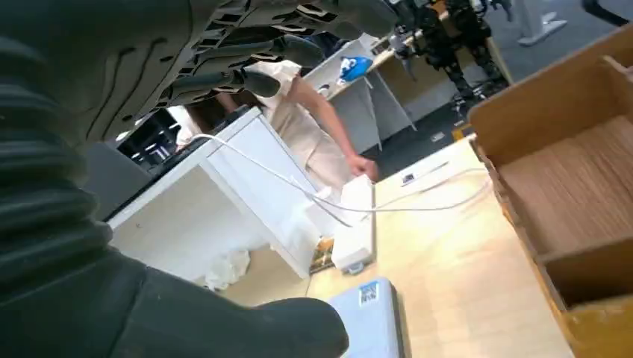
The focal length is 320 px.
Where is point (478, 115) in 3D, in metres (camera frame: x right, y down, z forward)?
(0.129, -0.054, 0.262)

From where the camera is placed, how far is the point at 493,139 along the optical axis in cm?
27.1

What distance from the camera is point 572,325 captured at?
0.523 ft

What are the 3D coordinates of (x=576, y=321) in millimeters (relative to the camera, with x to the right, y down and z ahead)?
(128, 71, 158)

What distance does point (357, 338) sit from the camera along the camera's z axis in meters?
0.288

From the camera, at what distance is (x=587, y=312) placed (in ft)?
0.507

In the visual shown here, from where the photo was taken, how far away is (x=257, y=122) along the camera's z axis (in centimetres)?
47.2

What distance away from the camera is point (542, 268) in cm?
17.4

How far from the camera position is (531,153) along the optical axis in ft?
0.892

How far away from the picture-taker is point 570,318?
0.518 feet

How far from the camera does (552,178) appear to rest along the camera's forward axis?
0.814ft
